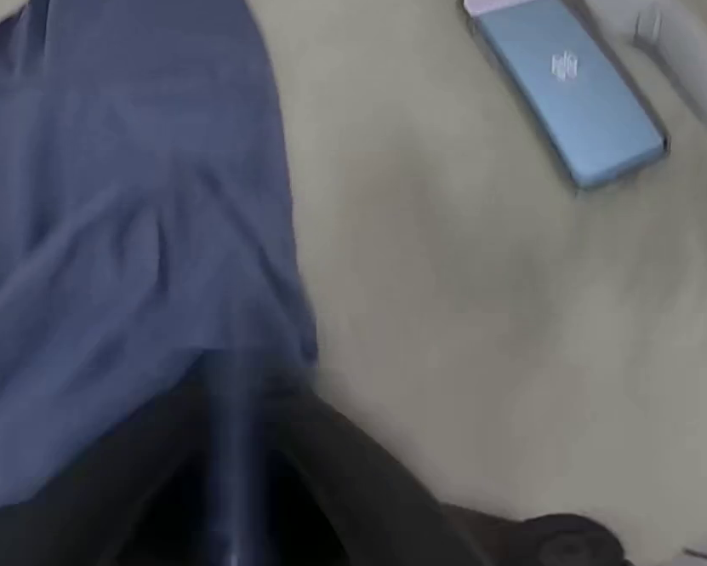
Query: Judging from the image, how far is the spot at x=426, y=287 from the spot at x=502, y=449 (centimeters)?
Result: A straight line from the spot at x=426, y=287 to the spot at x=502, y=449 would be 7.6 centimeters long.
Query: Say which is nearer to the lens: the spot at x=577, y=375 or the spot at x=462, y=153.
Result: Looking at the spot at x=577, y=375 and the spot at x=462, y=153, what sits nearer the lens is the spot at x=577, y=375.
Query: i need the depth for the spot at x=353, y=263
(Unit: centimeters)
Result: The z-distance from the camera to the spot at x=353, y=263 is 21.5 centimeters.
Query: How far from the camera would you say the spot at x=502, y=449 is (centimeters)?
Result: The spot at x=502, y=449 has a depth from the camera of 19.2 centimeters.
